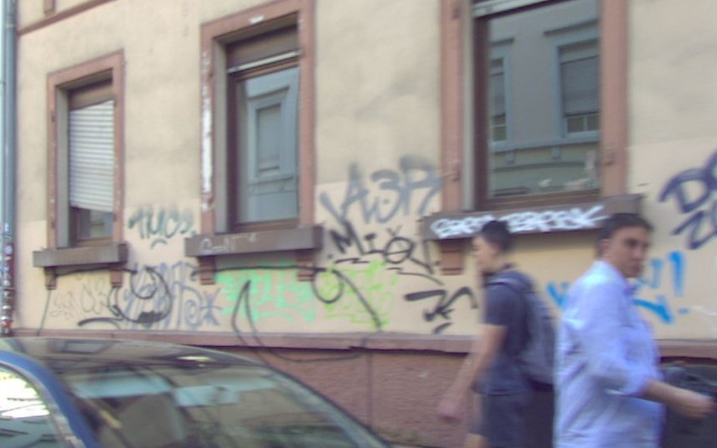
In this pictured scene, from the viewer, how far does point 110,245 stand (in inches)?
345

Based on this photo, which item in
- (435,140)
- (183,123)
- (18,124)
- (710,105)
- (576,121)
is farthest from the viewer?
(576,121)

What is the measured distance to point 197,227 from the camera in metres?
7.74

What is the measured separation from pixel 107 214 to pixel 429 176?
5.29 metres

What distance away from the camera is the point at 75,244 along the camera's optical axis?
29.8 ft

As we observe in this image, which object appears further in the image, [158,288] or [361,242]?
[158,288]

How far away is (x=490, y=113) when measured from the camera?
6.43m

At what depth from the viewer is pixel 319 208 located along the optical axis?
8464 mm

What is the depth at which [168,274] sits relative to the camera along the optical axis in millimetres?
7898

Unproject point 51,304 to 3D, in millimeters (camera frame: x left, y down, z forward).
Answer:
(3450, 870, 8907)

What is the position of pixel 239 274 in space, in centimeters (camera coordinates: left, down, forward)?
(108, 44, 739)

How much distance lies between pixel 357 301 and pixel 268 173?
2.40m

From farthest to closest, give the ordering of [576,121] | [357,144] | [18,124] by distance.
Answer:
1. [576,121]
2. [18,124]
3. [357,144]

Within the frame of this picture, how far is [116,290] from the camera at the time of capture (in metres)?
8.34

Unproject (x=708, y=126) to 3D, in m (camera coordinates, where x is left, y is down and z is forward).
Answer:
(-2.06, -0.55, 5.32)

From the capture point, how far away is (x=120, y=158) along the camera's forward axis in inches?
332

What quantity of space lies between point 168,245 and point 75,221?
1.85 metres

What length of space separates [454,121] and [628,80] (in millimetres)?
1215

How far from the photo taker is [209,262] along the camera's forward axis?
754 centimetres

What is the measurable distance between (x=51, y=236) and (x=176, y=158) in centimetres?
212

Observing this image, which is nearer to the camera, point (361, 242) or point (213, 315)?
point (361, 242)

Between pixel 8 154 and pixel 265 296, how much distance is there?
13.8ft

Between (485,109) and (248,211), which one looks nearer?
(485,109)
